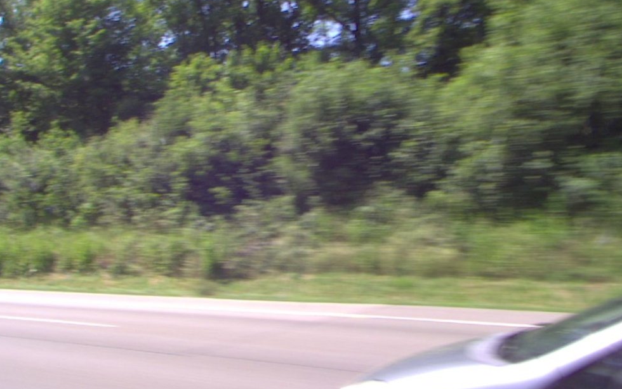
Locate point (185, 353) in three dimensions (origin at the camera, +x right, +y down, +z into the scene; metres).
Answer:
(-1.81, 2.16, 8.61)

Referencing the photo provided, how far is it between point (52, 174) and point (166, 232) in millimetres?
9753

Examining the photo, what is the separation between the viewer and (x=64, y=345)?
905 centimetres

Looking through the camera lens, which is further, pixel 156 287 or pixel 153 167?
pixel 153 167

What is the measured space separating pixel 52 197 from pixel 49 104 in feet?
58.7

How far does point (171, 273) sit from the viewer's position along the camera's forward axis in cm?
2336

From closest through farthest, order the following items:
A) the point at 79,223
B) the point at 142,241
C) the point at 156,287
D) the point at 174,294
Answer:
the point at 174,294 → the point at 156,287 → the point at 142,241 → the point at 79,223

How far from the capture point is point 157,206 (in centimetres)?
2661

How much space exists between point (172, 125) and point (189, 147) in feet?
13.1

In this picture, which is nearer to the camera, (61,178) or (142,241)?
(142,241)

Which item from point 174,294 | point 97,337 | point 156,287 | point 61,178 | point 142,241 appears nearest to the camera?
point 97,337

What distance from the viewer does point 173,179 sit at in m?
27.6

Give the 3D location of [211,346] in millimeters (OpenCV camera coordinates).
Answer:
(-1520, 2191, 9131)

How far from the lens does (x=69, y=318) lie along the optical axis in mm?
12645

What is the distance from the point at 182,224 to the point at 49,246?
659 cm

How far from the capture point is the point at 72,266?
2626cm

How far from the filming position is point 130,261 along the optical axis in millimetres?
24625

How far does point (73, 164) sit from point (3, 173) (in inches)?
171

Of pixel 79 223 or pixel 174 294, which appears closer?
pixel 174 294

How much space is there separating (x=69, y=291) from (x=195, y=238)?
5089mm

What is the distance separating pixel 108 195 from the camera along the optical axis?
94.5 ft

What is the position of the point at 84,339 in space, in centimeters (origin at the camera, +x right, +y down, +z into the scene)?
(-368, 225, 967)

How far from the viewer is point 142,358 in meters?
8.05
